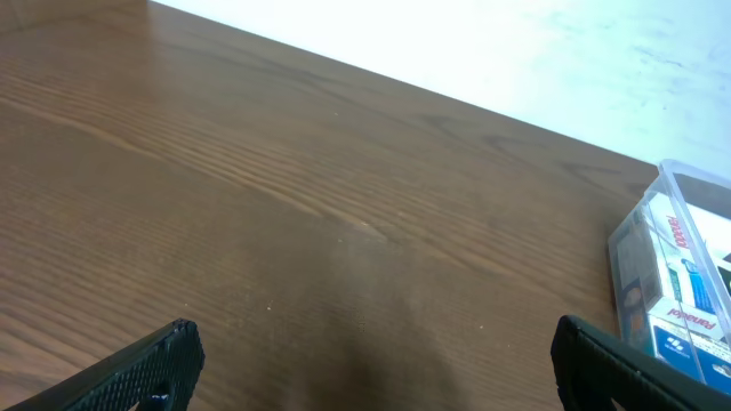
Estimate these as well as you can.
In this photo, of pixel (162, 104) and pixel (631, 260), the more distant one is pixel (162, 104).
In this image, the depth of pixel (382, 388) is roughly 23 cm.
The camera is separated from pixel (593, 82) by 53 cm.
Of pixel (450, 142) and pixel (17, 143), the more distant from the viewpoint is pixel (450, 142).
